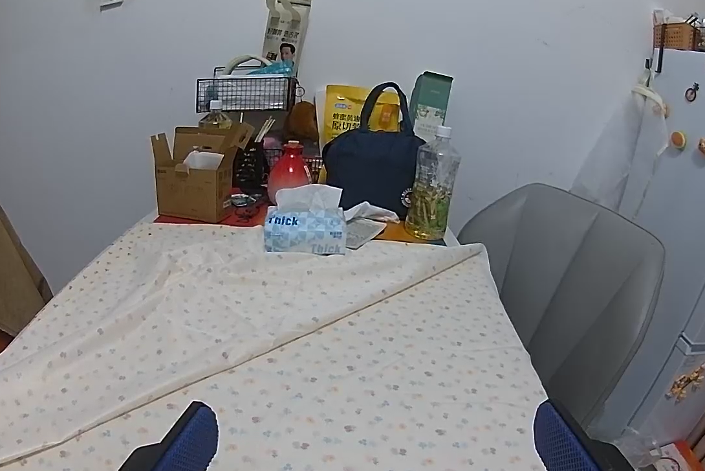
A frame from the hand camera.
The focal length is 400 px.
From the middle of the image, which direction, left or right, should a sideways sweep go so that it meets the cardboard box at pixel (196, 194) on its way to the border?
left
Suppose another picture is butted against this photo's left edge. Is the cardboard box at pixel (196, 194) nearer that shared border than the opposite edge?
yes
